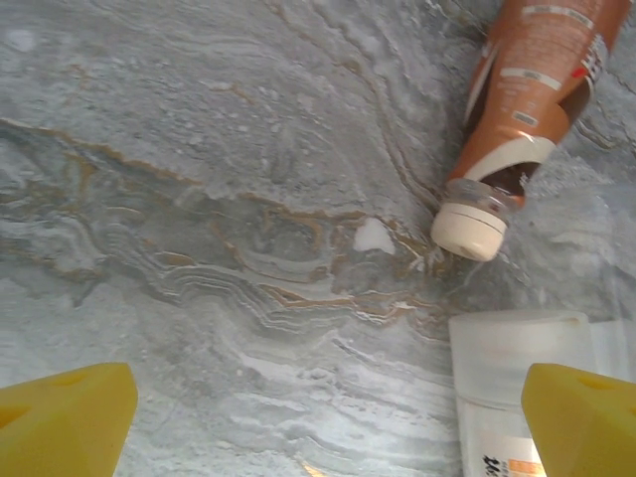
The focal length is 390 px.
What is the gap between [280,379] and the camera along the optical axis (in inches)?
6.90

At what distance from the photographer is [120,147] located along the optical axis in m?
0.17

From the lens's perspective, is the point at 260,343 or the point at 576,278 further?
the point at 576,278

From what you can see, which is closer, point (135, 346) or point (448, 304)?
point (135, 346)

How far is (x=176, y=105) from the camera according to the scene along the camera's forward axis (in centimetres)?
17.9

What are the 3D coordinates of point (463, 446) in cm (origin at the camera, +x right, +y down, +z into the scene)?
(6.2, 9.2, 17.1)

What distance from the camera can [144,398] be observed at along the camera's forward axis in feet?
0.53

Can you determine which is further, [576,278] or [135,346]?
[576,278]

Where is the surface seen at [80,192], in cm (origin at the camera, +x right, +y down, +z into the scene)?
(-10.3, -2.0, 16.4)

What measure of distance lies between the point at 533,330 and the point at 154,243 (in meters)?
0.16

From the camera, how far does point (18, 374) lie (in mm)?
151

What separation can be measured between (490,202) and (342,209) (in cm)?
6.8

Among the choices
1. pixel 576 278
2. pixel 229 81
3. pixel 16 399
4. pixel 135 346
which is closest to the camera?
pixel 16 399

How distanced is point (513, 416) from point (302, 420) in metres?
0.09

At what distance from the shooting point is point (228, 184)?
18.0cm

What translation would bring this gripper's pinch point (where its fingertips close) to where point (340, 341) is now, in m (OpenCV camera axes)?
(0.007, 0.013, 0.091)

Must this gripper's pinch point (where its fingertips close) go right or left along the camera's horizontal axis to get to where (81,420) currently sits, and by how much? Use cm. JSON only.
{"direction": "left", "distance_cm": 4.8}

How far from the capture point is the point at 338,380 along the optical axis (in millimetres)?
182

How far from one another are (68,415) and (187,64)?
16.2 cm

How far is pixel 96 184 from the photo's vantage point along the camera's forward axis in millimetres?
166

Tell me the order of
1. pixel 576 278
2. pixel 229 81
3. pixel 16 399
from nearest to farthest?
pixel 16 399, pixel 229 81, pixel 576 278

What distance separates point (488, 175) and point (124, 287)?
167mm

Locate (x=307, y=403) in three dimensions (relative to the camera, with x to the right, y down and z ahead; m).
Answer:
(-0.007, 0.075, 0.177)

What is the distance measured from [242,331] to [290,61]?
134 mm

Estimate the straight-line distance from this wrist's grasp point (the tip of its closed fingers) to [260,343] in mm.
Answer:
88

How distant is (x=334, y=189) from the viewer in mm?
193

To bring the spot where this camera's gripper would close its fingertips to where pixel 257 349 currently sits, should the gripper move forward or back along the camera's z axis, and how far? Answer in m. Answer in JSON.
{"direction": "forward", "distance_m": 0.082}
